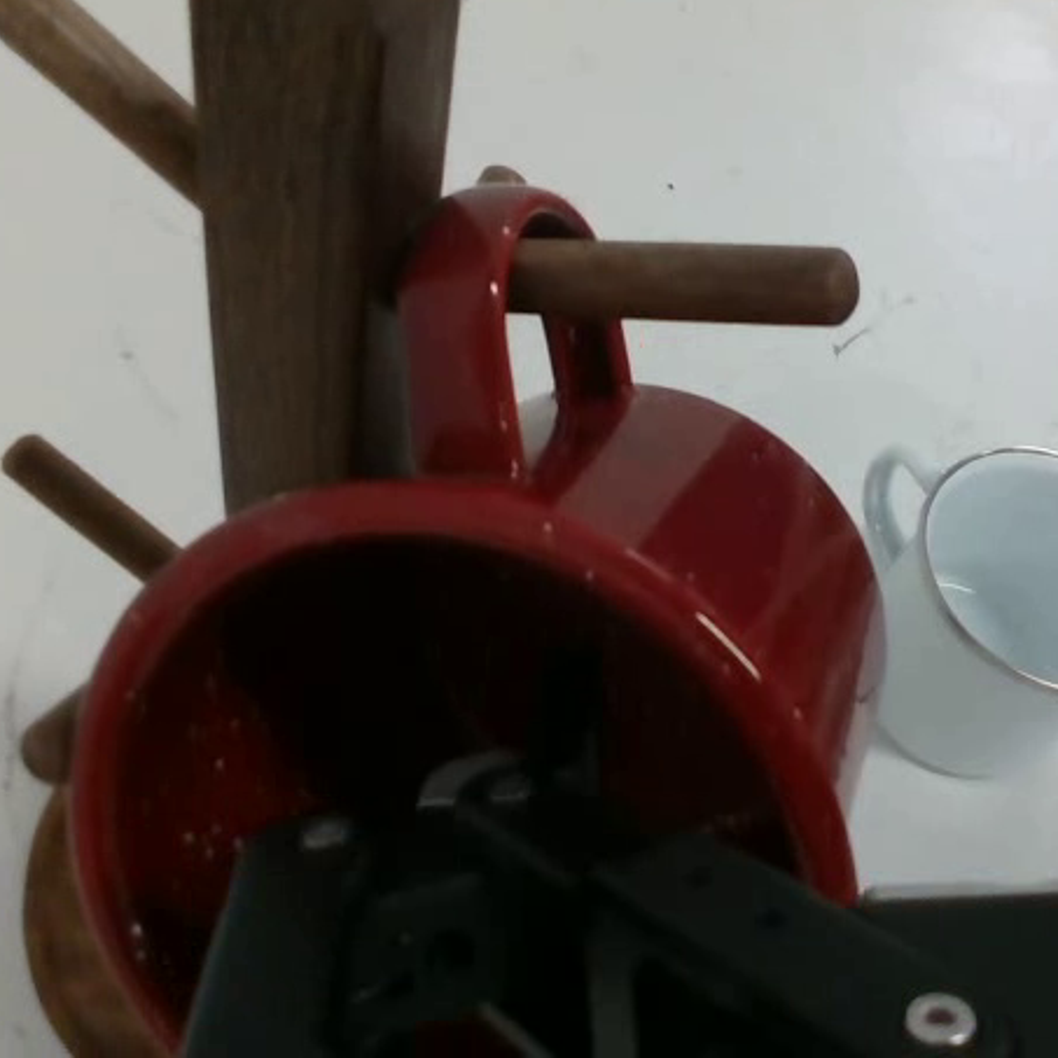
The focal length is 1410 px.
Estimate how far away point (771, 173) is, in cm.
58.2
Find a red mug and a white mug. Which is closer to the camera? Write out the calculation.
Red mug: pixel (617, 538), depth ≈ 15.5 cm
White mug: pixel (1033, 589), depth ≈ 46.5 cm
Comparison: 15.5 < 46.5
Closer to the camera: red mug
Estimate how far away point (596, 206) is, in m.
0.548
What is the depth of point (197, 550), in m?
0.162
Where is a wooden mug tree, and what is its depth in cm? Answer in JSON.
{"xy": [321, 36], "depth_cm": 14.7}
